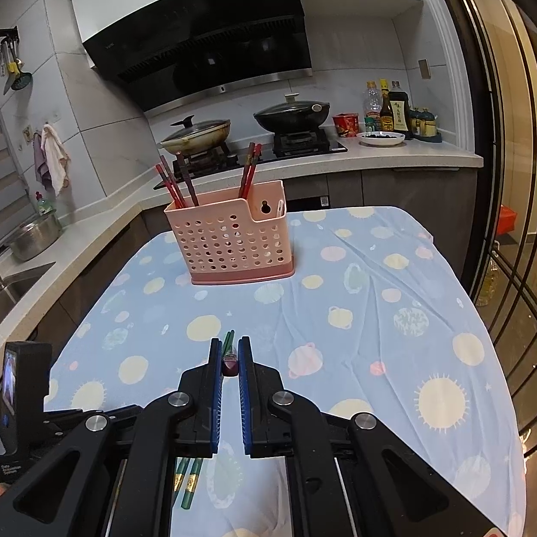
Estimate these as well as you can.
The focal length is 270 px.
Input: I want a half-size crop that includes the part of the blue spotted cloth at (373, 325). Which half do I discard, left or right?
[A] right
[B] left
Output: [B]
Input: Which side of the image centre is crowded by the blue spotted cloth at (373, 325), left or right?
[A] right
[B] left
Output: [A]
